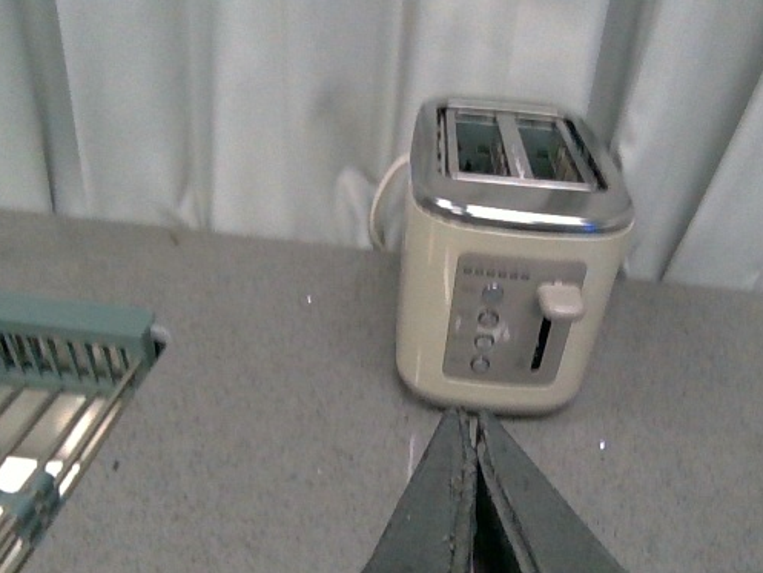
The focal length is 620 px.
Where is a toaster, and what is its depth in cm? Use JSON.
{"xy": [518, 215], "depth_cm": 38.3}
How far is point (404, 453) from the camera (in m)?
0.449
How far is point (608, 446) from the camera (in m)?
0.468
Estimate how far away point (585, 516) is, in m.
0.416
